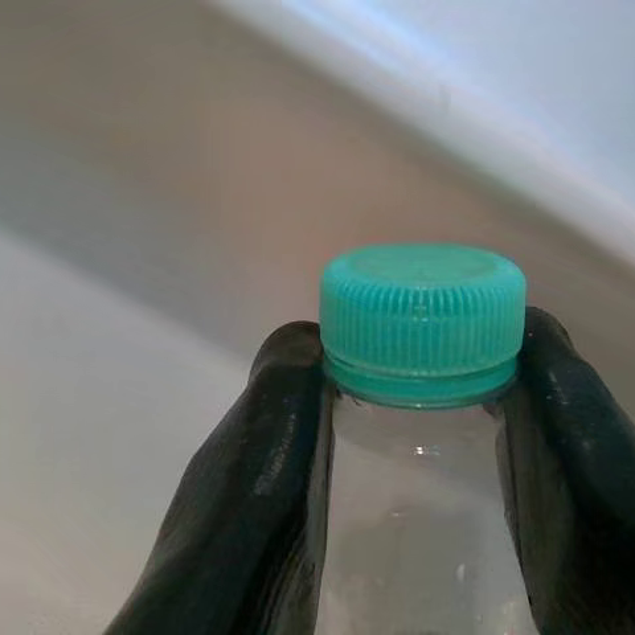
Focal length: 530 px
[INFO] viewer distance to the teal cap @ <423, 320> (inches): 3
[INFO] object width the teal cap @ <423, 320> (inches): 1
